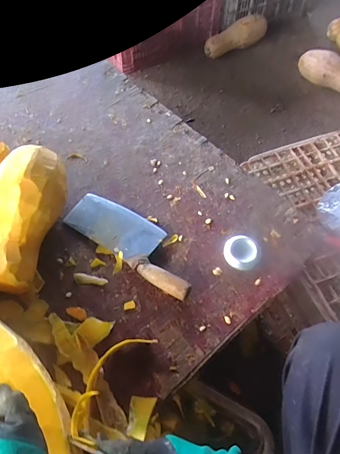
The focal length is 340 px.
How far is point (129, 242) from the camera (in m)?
0.593
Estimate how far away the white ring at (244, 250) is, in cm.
59.1
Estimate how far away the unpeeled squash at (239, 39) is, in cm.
146.7
